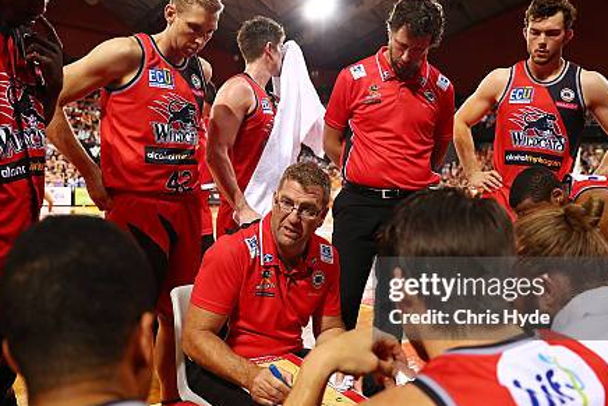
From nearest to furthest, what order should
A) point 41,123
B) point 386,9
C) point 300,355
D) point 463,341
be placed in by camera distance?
point 463,341, point 41,123, point 300,355, point 386,9

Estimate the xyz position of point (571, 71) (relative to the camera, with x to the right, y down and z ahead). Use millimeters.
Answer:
(1528, -750, 3540)

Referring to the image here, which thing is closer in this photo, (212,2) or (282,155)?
(212,2)

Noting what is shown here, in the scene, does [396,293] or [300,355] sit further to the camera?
[300,355]

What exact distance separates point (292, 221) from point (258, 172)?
4.45ft

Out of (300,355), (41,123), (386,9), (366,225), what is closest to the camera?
(41,123)

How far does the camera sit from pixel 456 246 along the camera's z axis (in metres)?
1.23

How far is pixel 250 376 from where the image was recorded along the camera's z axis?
7.06ft

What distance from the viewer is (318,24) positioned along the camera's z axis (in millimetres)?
20093

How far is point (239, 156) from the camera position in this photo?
12.5ft

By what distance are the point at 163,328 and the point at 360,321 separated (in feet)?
8.73

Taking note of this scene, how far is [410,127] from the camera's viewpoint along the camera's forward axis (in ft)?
11.4

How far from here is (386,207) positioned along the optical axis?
11.4 ft

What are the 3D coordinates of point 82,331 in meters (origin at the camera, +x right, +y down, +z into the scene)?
(-0.32, 0.18, 0.88)

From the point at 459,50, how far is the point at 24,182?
21.5m

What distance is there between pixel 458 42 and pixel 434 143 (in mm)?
19305

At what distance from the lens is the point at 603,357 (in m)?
1.21

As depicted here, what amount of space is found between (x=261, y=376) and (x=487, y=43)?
68.5ft

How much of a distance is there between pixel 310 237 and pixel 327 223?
380 inches

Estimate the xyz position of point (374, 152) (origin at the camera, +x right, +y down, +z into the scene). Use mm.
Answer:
(399, -285, 3490)

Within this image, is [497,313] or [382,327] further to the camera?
[382,327]

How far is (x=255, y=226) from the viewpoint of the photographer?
2.55 meters

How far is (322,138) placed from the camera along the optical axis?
392 cm
